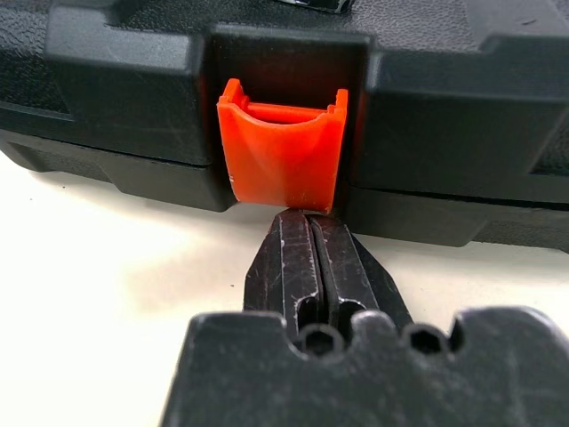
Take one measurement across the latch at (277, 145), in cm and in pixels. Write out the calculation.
Actual span ≈ 2.4 cm
Opposite edges: (222, 140), (340, 151)
Span in pixels = sqrt((340 - 222)^2 + (151 - 140)^2) = 119 px
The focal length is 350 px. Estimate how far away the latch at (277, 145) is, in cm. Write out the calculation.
Depth = focal length * actual span / span in pixels = 350 * 2.4 / 119 = 7.1 cm
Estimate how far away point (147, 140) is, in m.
0.08
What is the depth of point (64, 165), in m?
0.12
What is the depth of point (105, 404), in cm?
8.3
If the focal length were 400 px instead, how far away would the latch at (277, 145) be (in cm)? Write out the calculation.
Depth = focal length * actual span / span in pixels = 400 * 2.4 / 119 = 8.1 cm
